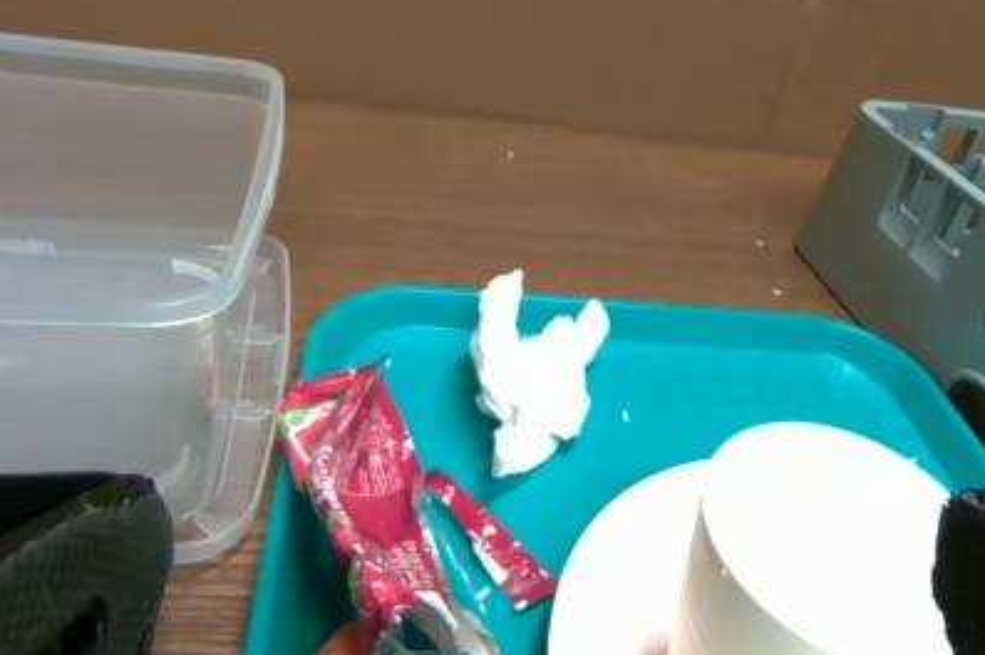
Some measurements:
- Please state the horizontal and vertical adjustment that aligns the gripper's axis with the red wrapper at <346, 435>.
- 0.073 m to the left and 0.114 m down
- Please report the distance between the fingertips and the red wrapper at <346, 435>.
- ~0.202 m
